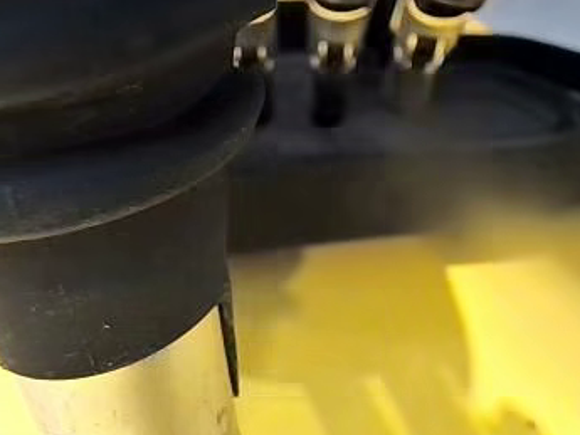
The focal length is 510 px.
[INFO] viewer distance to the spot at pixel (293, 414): 14.9cm.
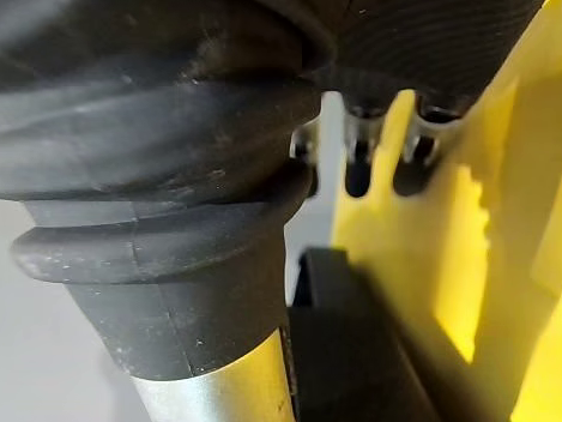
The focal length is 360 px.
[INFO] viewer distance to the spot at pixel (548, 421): 10.4cm.
